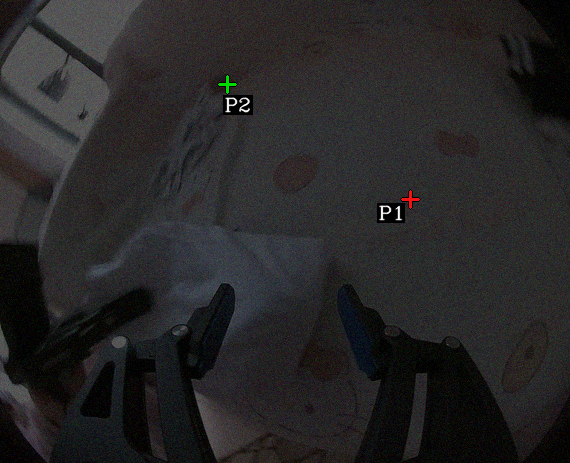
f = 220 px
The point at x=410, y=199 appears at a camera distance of 195mm.
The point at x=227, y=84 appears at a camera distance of 484mm.
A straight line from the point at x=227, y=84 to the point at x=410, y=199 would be 553mm long.
